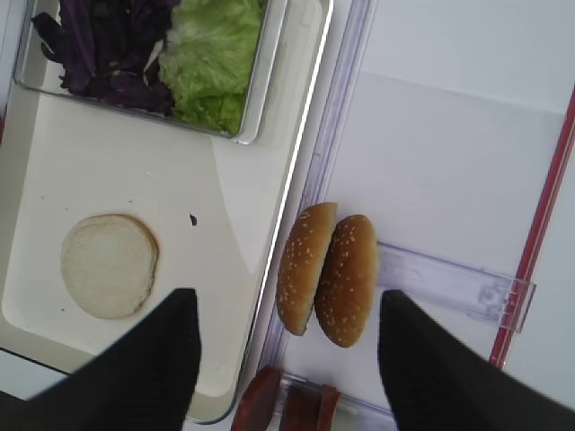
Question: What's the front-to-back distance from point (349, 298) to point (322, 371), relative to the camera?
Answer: about 3.5 in

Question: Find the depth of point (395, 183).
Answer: about 13.4 in

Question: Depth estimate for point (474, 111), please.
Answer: about 12.9 in

